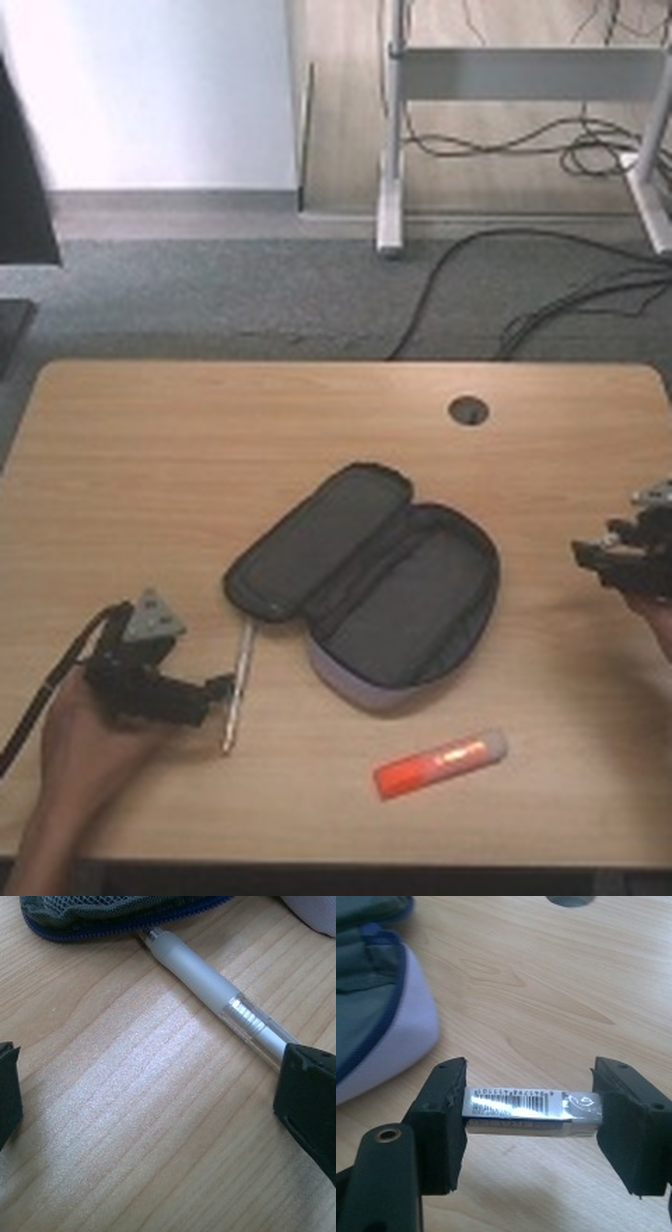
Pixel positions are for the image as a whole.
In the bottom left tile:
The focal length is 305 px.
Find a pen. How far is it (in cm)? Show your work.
Location: (213, 986)
Opposite edges: (205, 1002), (225, 979)
Size in the image = sqrt((225 - 205)**2 + (1002 - 979)**2) = 30 px
True size ~ 1.1 cm
Distance = focal length * true size / size in the image = 305 * 1.1 / 30 = 11.2 cm
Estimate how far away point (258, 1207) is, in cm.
8.9
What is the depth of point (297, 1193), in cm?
9.0
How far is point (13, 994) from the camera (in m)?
0.12
